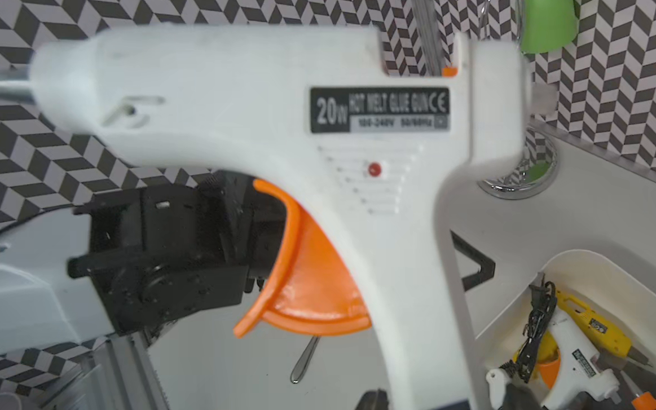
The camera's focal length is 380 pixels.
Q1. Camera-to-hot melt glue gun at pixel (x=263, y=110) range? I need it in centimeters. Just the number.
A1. 7.9

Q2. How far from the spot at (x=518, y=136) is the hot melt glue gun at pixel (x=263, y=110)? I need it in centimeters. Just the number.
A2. 5.3

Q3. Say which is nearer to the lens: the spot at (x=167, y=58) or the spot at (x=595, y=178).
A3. spot at (x=167, y=58)

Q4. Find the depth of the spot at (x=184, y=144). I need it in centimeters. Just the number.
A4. 8.4

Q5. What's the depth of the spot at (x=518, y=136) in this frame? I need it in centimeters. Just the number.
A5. 7.4

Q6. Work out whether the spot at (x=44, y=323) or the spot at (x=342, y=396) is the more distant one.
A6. spot at (x=342, y=396)

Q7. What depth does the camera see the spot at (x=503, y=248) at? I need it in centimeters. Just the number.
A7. 52.9

